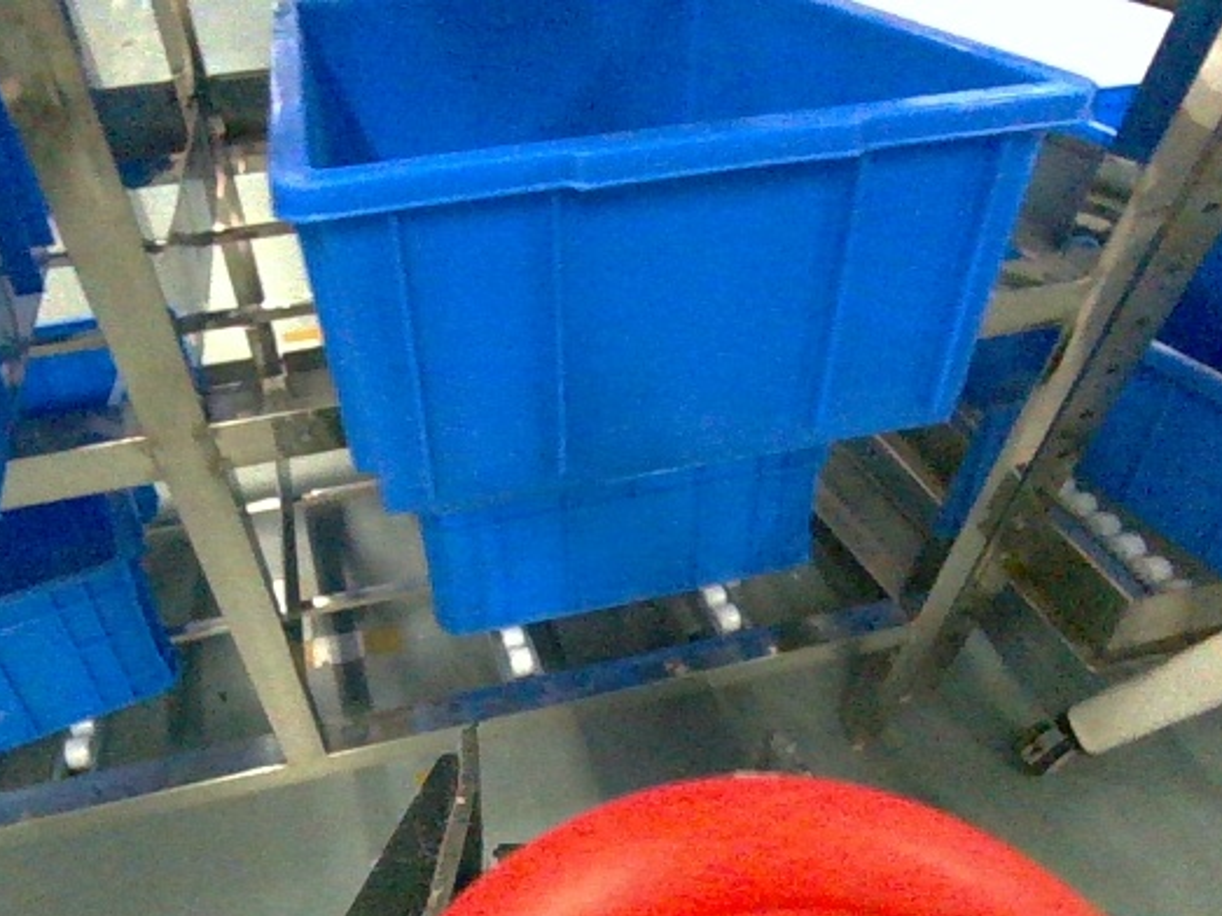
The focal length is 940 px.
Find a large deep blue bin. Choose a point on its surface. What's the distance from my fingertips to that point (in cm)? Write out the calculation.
Where the fingertips would meet: pixel (608, 792), depth ~ 10.0 cm
Large deep blue bin: pixel (688, 526), depth ~ 95.7 cm
Ahead = object depth - fingertip depth = 95.7 - 10.0 = 85.7 cm
Right of the fingertips ~ 15.5 cm
Down from the fingertips ~ -7.6 cm
Distance = sqrt(ahead**2 + right**2 + down**2) = sqrt(85.7**2 + 15.5**2 + (-7.6)**2) = 87.4 cm
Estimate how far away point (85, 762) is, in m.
0.892
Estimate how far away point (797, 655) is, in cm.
96.4
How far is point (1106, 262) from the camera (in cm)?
66.0
